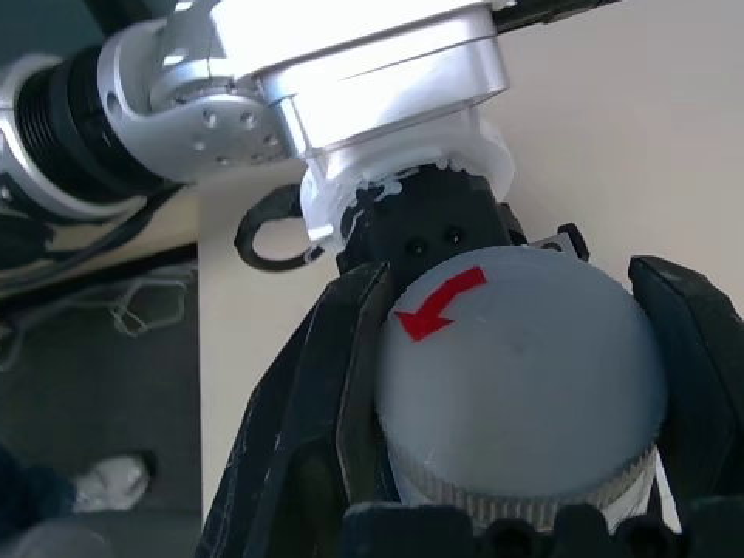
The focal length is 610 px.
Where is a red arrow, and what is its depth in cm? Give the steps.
Pixel: (419, 323)
Edges: (403, 329), (484, 279)
Apparent size = √((484 − 403)² + (329 − 279)²) = 95 px
True size ≈ 1.8 cm
Depth = focal length × true size / apparent size = 610 × 1.8 / 95 = 11.6 cm
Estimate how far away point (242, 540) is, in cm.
6.5
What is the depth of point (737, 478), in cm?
8.0
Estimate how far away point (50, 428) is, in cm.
100.1
